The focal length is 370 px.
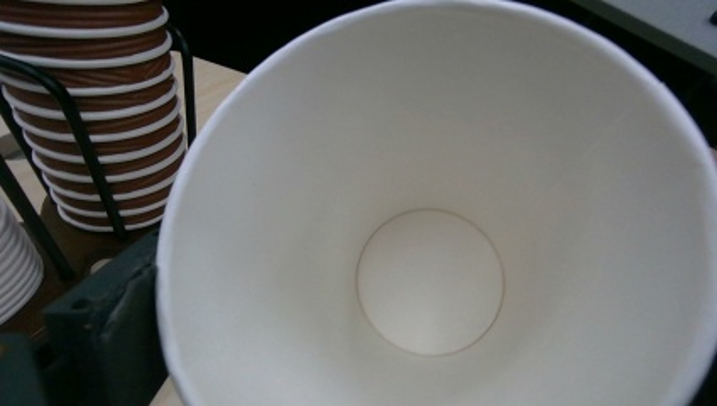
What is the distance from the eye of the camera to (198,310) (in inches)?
2.72

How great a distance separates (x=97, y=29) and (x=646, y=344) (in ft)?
0.759

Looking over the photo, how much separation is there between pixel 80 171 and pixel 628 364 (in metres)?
0.260

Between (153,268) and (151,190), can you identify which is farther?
(151,190)

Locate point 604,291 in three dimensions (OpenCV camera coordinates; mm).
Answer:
(52, 19, 77)

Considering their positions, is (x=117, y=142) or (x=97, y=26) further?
(x=117, y=142)

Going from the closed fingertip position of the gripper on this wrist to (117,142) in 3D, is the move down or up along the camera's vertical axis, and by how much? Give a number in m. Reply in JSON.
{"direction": "up", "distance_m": 0.042}

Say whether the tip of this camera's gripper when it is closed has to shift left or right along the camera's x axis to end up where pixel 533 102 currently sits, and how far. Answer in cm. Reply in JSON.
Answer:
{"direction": "right", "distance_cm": 2.9}

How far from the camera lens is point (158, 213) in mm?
251

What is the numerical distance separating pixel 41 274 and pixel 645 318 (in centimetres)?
27.7

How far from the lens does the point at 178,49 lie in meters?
0.233

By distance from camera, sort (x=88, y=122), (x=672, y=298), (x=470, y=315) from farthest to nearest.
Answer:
1. (x=88, y=122)
2. (x=470, y=315)
3. (x=672, y=298)

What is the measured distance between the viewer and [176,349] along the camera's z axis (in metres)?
0.061

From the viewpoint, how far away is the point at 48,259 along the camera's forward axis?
221 millimetres

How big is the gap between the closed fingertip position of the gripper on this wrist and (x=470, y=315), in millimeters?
44

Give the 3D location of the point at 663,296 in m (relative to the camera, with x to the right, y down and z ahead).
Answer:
(0.053, 0.016, 0.063)

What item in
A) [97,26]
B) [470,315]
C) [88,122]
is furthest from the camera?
[88,122]

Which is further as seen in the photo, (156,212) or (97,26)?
(156,212)

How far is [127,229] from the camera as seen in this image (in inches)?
9.56

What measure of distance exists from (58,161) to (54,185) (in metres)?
0.024

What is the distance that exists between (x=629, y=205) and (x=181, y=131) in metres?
0.253

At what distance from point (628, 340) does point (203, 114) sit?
41.8cm

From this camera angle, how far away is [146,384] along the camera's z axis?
6.4 cm

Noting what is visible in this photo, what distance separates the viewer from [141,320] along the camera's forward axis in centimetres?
6.3

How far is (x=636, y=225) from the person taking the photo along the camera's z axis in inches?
2.79

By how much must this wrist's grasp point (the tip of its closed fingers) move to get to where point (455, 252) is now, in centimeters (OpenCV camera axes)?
(2.5, 1.0, 1.7)

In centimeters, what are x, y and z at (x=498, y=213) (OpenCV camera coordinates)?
(4.3, 0.3, 11.4)
